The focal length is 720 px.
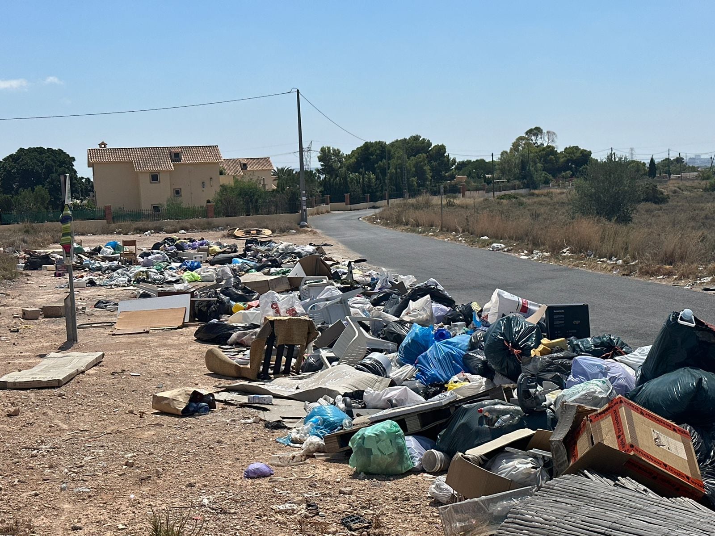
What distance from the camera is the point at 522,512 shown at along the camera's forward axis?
127 inches

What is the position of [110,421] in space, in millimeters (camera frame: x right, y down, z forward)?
(-2219, 1381, 6473)

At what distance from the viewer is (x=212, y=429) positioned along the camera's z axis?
246 inches

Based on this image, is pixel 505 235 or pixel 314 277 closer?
pixel 314 277

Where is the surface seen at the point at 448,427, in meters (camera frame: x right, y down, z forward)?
(0.66, 1.16, 5.22)

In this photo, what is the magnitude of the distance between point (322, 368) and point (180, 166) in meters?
59.7

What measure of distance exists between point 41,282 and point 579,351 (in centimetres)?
1692

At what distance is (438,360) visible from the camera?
7172 millimetres

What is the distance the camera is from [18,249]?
28.7 m

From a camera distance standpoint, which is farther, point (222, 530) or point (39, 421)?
point (39, 421)

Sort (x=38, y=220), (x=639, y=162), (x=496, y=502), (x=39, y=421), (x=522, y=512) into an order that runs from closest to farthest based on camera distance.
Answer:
(x=522, y=512) → (x=496, y=502) → (x=39, y=421) → (x=639, y=162) → (x=38, y=220)

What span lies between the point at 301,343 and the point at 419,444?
3.53 m

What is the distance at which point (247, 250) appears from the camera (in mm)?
24438

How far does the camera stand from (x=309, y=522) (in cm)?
419

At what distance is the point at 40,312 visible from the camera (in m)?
13.6

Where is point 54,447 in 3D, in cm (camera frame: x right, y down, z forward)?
(-241, 143, 575)

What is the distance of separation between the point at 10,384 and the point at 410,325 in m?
4.94

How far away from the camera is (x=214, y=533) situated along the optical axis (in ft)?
13.4

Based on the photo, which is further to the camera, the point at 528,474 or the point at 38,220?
the point at 38,220

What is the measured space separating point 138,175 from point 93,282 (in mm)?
46767

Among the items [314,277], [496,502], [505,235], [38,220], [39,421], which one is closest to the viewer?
[496,502]

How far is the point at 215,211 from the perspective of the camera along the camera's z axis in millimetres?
50000

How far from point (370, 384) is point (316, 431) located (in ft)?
3.93
